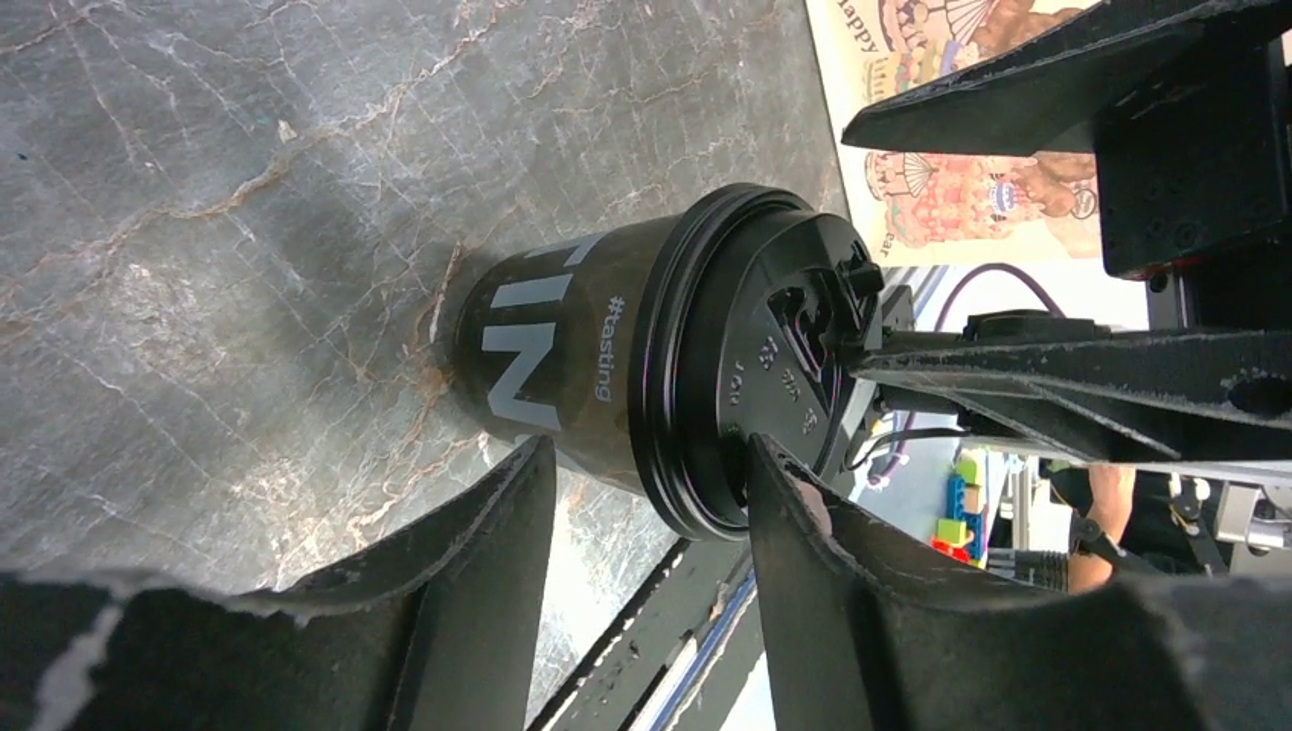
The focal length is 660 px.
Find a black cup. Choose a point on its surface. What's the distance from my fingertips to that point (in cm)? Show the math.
Where the fingertips would meet: at (647, 449), depth ~ 14.9 cm
Black cup: at (648, 335), depth ~ 13.6 cm
Ahead = object depth - fingertip depth = 13.6 - 14.9 = -1.3 cm
Right of the fingertips ~ 0.0 cm
Down from the fingertips ~ -2.5 cm
Total distance = sqrt(ahead**2 + right**2 + down**2) = sqrt((-1.3)**2 + 0.0**2 + (-2.5)**2) = 2.8 cm
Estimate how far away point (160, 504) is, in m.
0.144
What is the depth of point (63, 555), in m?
0.132
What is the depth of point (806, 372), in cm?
16.5
